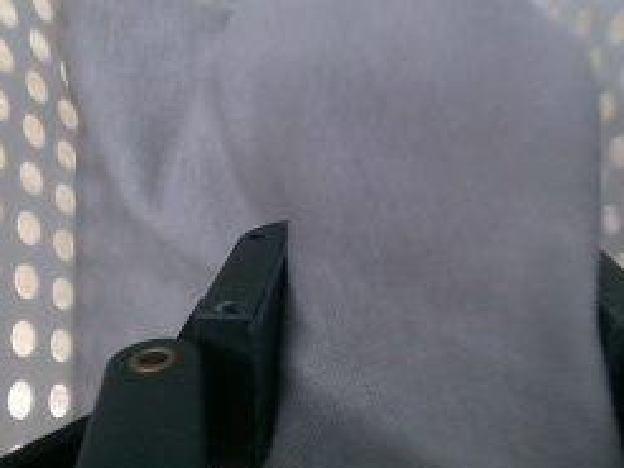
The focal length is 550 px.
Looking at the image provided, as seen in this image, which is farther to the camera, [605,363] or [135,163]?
[135,163]

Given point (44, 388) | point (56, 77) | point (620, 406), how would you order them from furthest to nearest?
point (56, 77), point (44, 388), point (620, 406)

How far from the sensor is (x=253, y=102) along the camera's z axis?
0.152 meters

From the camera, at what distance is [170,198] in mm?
168

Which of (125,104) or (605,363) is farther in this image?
(125,104)

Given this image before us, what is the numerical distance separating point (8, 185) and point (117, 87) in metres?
0.050

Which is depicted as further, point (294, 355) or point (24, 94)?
point (24, 94)

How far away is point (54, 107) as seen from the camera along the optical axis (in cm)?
16.9

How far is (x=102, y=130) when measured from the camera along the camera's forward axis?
0.174 m

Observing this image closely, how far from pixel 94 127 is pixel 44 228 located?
0.036 meters

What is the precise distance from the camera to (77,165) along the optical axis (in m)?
0.179

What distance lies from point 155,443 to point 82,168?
14.2 cm

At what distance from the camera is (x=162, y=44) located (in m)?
0.180

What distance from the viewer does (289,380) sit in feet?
0.273

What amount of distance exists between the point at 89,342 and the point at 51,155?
55 mm

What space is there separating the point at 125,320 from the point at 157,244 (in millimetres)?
23

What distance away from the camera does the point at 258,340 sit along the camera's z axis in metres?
0.074

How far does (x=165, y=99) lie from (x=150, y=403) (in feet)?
0.441

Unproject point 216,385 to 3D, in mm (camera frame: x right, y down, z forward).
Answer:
(-13, 20, 75)

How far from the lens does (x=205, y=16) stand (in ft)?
0.604

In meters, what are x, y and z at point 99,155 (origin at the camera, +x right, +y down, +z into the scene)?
(-0.066, -0.025, 0.177)

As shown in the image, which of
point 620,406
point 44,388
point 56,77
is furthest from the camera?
point 56,77

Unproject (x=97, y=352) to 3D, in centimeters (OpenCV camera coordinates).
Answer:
(-6.0, 3.3, 16.0)
